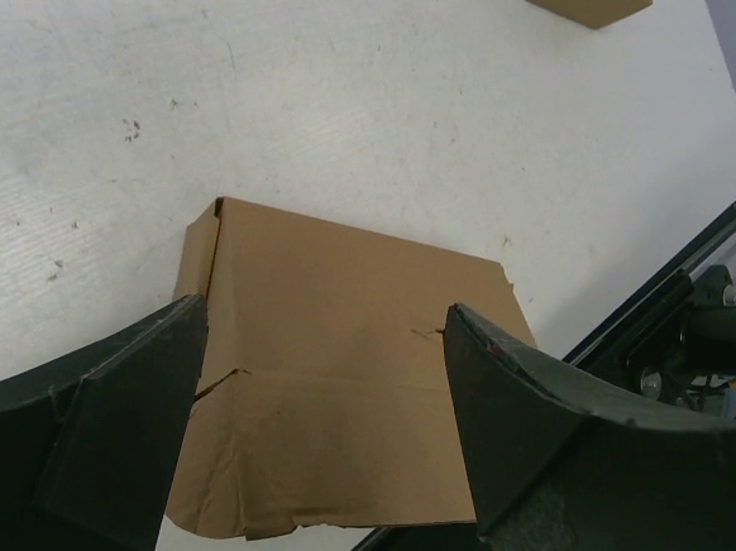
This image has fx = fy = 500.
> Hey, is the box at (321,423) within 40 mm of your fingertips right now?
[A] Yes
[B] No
B
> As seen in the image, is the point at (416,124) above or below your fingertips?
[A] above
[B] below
A
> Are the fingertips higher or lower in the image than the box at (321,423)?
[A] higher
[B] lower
A
